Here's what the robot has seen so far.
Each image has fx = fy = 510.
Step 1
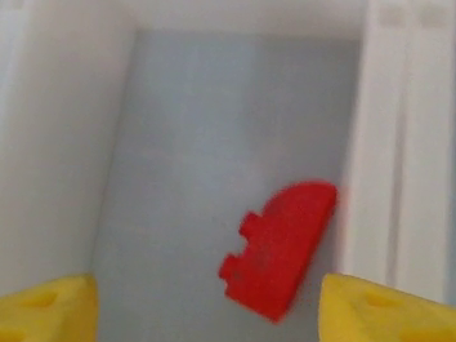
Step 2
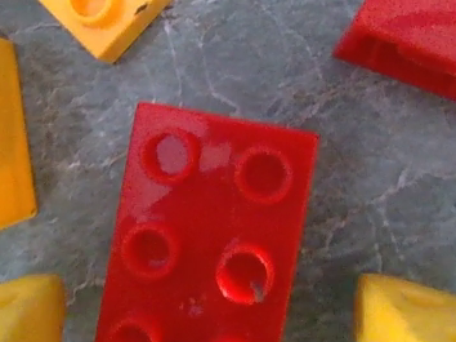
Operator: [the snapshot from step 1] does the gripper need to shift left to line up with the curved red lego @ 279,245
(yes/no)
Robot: No
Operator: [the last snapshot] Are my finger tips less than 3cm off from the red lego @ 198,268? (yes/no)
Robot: Yes
